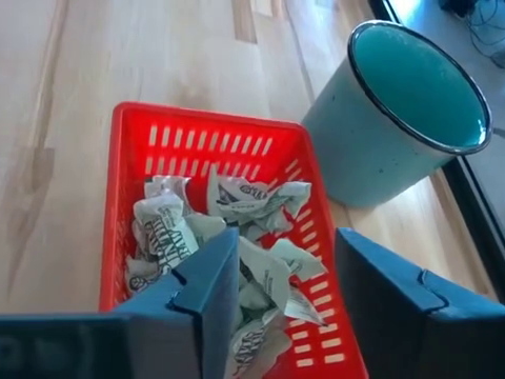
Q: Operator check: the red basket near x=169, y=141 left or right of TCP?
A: That's left.
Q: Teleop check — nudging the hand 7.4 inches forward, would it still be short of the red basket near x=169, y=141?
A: No.
